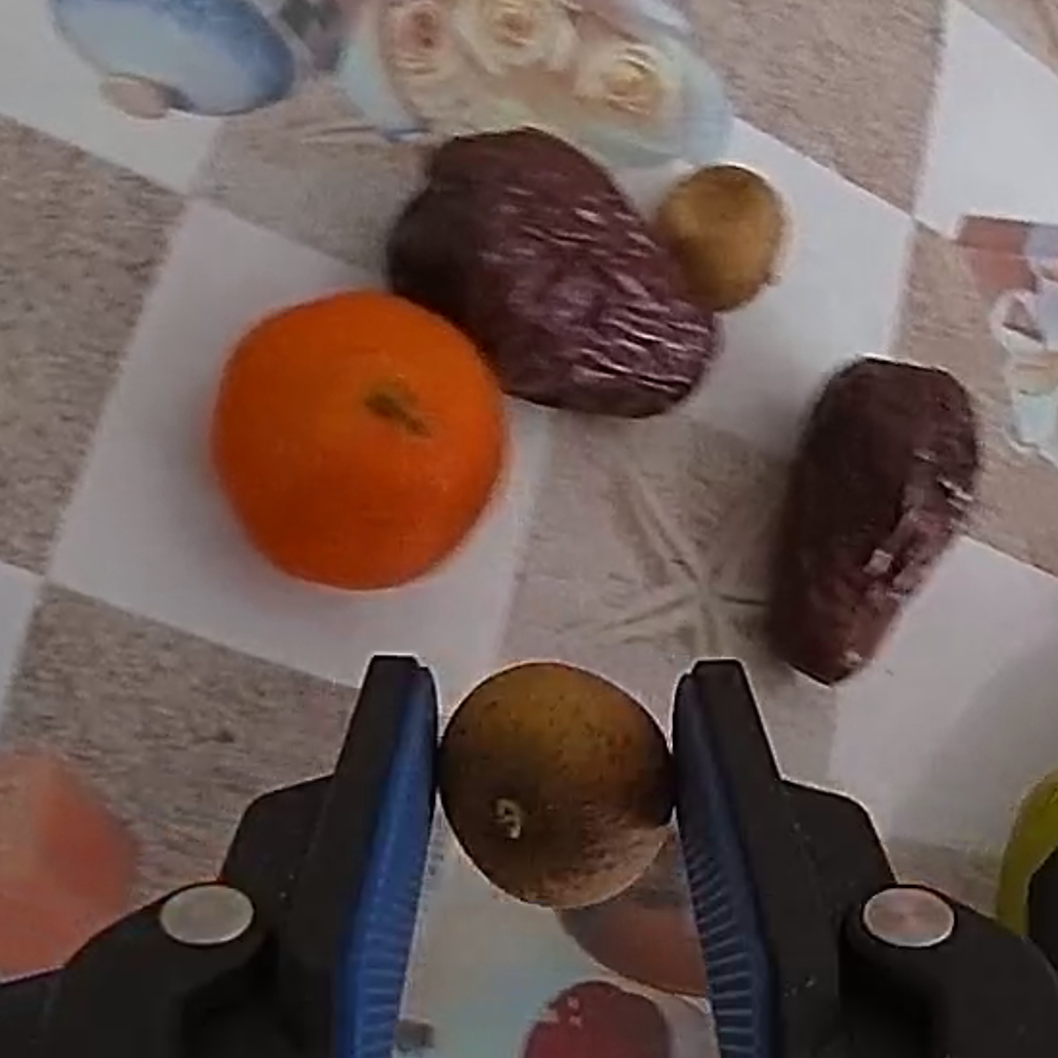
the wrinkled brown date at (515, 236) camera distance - 15.9 cm
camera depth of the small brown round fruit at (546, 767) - 11.0 cm
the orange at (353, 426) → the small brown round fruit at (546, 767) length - 5.0 cm
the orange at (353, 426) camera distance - 14.1 cm
